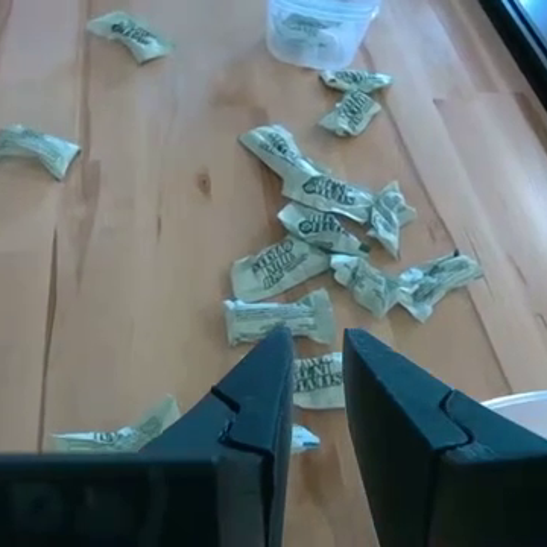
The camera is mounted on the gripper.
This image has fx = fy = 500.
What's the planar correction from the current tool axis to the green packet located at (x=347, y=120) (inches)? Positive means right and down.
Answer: (1.3, -1.3)
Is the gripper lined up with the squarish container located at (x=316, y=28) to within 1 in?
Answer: No
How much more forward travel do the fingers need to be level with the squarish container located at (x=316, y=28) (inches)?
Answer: 11.4
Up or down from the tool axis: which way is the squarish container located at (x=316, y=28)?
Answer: up
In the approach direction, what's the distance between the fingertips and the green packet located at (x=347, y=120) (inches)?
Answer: 10.0
